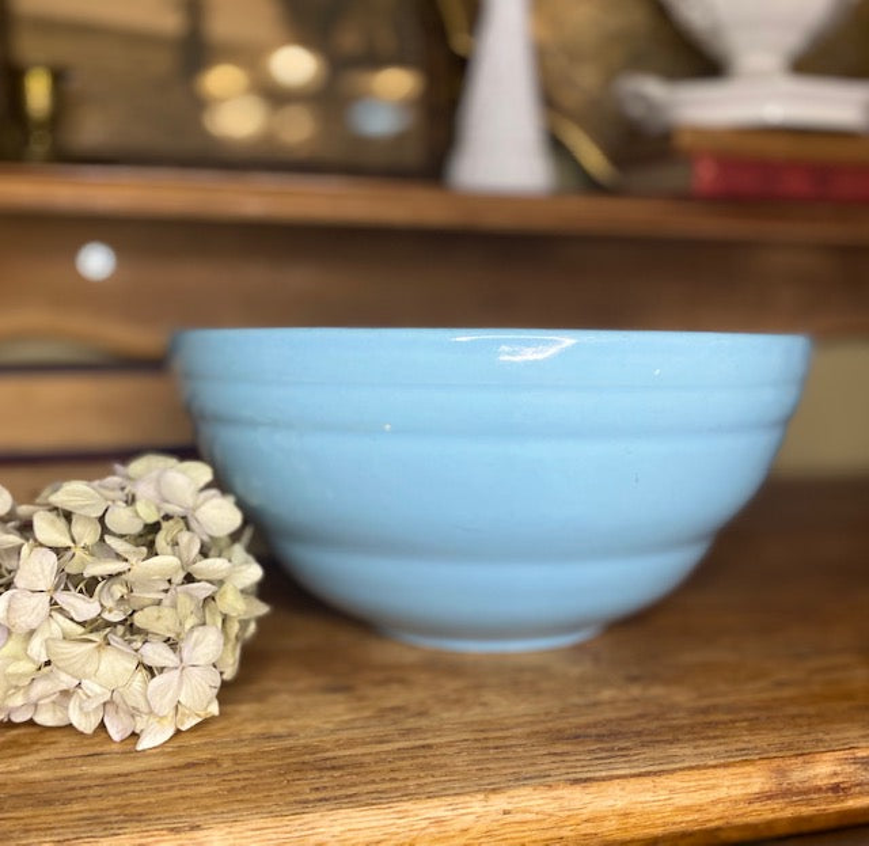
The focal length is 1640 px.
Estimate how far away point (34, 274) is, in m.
0.95
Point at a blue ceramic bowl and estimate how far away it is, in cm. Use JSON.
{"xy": [489, 465], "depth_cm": 62.5}
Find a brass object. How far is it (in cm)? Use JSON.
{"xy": [38, 112], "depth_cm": 87.5}
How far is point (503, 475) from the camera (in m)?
0.63
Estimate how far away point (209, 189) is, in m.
0.83
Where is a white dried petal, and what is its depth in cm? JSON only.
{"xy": [79, 499], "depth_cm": 61.1}
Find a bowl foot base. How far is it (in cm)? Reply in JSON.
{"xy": [494, 642], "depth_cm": 69.5}
